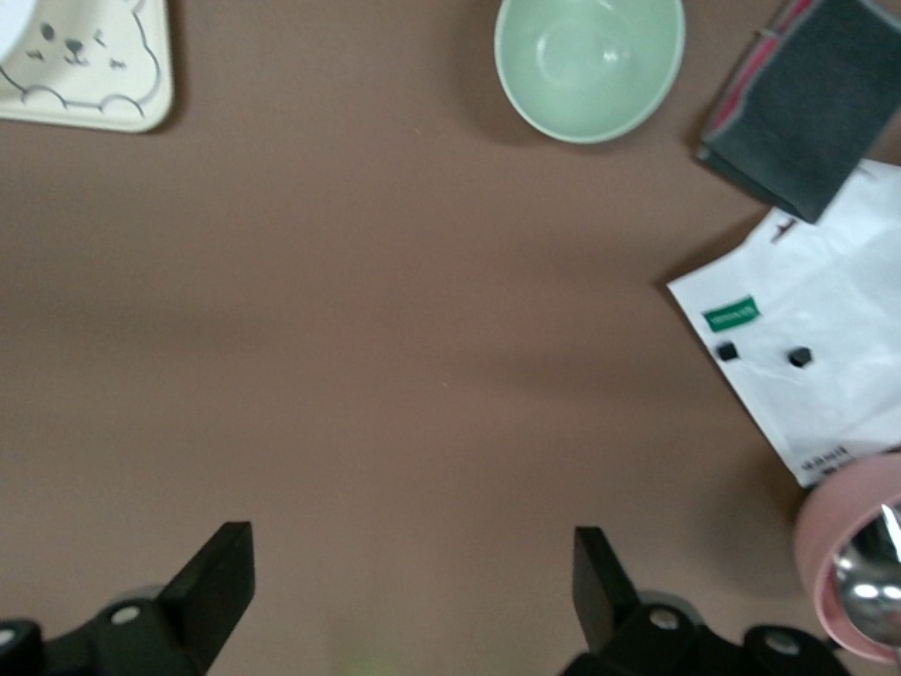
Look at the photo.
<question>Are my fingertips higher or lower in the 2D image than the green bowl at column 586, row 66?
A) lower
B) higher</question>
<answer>A)</answer>
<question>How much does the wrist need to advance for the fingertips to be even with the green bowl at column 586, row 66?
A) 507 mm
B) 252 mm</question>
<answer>B)</answer>
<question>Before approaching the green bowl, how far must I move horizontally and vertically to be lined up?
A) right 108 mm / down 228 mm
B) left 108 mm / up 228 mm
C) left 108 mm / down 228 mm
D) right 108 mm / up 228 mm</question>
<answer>D)</answer>
